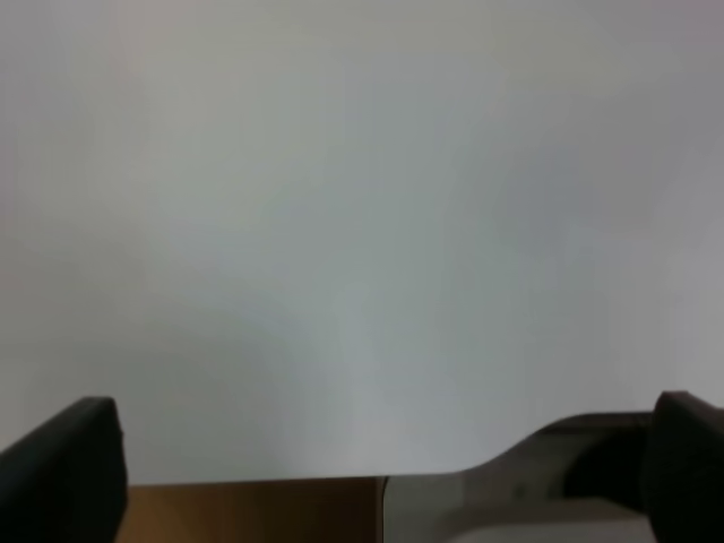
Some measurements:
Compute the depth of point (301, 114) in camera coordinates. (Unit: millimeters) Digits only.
259
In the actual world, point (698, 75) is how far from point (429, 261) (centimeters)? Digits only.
12.8
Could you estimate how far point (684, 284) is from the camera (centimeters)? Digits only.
28.4
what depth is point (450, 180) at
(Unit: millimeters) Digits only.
268
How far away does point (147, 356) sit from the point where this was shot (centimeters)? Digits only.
26.6
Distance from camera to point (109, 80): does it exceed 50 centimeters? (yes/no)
No
